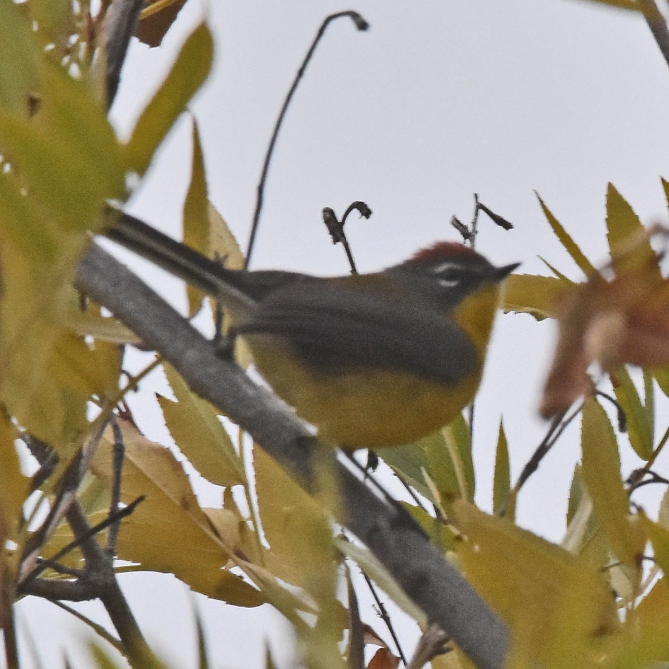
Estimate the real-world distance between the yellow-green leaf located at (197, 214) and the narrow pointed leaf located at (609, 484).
107 mm
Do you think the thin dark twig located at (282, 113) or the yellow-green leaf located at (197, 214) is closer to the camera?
the yellow-green leaf
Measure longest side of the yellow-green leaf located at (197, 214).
43 mm
